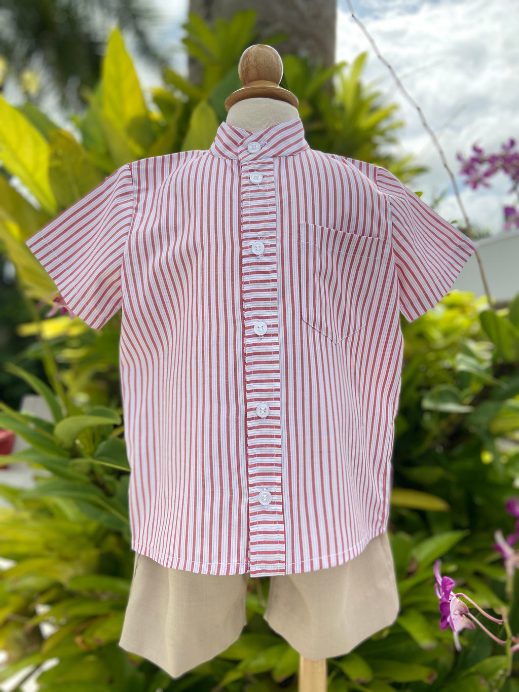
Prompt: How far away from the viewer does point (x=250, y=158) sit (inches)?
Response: 22.8 in.

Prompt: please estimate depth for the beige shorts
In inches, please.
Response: 25.1 in.

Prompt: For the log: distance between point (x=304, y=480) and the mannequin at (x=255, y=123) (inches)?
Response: 11.9 in.

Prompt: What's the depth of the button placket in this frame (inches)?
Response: 21.5 in.

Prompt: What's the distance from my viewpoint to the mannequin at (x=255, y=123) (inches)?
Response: 23.3 in.

